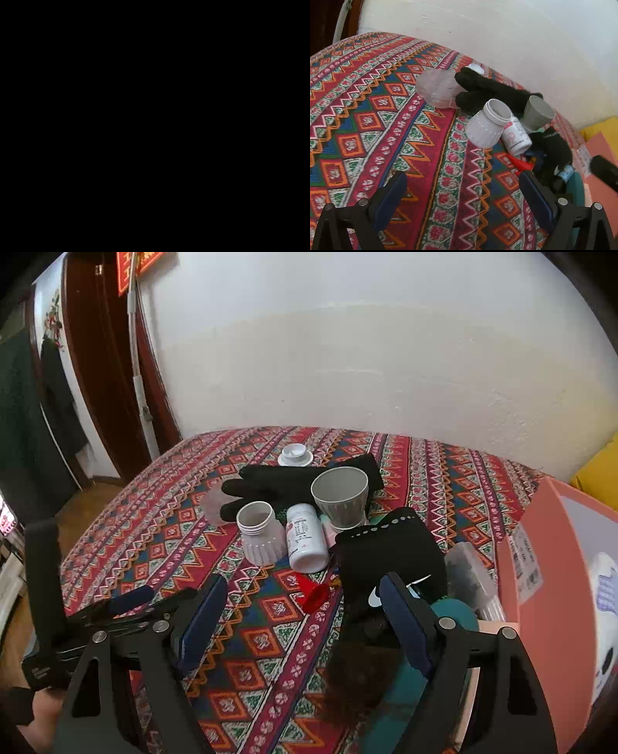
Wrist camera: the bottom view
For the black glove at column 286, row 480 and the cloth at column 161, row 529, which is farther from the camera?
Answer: cloth
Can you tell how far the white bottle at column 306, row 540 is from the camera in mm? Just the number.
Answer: 265
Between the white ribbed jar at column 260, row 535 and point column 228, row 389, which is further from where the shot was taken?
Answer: point column 228, row 389
